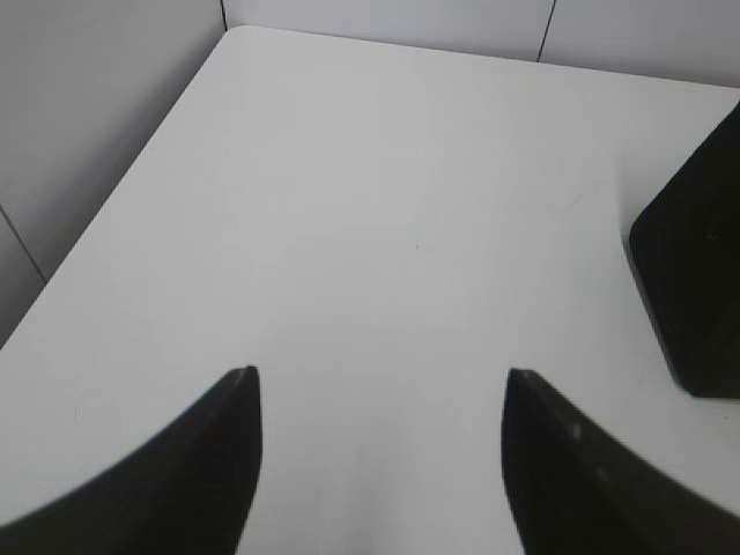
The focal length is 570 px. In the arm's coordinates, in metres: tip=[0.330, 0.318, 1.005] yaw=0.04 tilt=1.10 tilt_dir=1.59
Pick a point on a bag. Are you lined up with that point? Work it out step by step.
Bag: pixel (695, 278)
Spot straight below the gripper: below the image
Error right in the image ≈ 0.211 m
Error up in the image ≈ 0.183 m
Image right, in the arm's axes = (cos(yaw), sin(yaw)) = (cos(0.04), sin(0.04)) = (0.999, 0.040)
Image up, in the arm's axes = (-sin(yaw), cos(yaw)) = (-0.040, 0.999)
Move = error right * image right + error up * image up = 0.211 * (0.999, 0.040) + 0.183 * (-0.040, 0.999) = (0.203, 0.191) m
New position = tip + move = (0.330, 0.318) + (0.203, 0.191) = (0.533, 0.509) m
Length of the move = sqrt(0.203^2 + 0.191^2) = 0.279 m
Lined up (within 0.02 m)? 0.279 >= 0.02, so no
